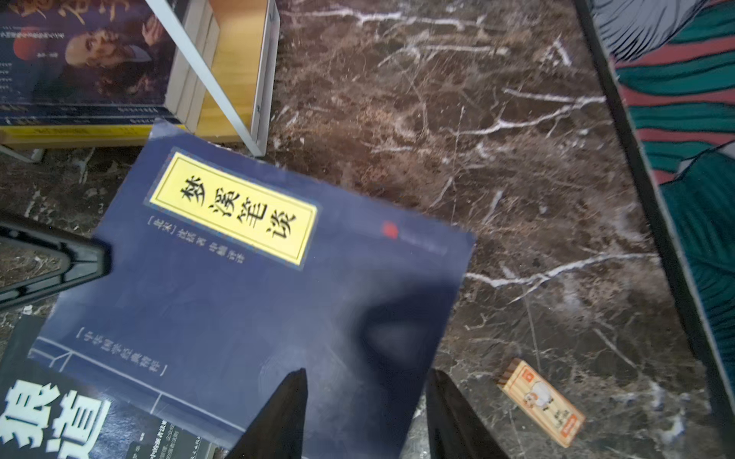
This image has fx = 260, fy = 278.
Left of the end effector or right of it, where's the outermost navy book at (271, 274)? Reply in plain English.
Left, judging by the image.

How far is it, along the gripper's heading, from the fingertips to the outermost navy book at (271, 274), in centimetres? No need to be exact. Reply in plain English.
6 cm or so.

